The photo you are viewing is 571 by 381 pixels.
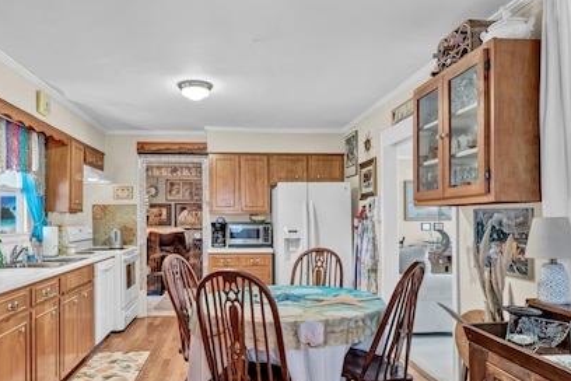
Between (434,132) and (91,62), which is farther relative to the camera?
(91,62)

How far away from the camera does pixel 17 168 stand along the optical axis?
12.8 feet

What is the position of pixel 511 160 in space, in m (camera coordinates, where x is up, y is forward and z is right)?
(0.14, 2.27, 1.07)

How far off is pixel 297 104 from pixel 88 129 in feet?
8.06

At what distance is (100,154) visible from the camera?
5.69 m

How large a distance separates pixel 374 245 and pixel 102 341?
3.01 m

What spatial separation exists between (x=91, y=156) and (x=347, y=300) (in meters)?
3.78

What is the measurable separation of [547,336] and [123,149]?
5312 millimetres

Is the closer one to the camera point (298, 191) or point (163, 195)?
point (298, 191)

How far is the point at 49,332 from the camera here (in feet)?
10.4

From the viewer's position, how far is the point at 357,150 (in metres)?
5.55

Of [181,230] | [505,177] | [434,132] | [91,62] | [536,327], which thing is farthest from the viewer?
[181,230]

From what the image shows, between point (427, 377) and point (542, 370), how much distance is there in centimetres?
236

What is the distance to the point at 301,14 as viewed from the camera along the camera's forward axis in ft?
9.02

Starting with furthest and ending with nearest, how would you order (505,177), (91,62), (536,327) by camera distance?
(91,62) → (505,177) → (536,327)

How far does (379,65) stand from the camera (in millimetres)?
3679

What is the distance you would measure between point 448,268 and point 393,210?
139cm

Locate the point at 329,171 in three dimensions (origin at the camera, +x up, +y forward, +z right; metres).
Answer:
(0.24, 6.09, 0.57)

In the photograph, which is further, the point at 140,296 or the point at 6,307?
the point at 140,296

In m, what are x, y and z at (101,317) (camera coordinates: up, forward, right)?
(-1.30, 4.55, -1.89)

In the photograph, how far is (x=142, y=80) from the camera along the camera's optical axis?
3888mm

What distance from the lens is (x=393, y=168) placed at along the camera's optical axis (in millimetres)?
4684

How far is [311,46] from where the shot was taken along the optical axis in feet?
10.7
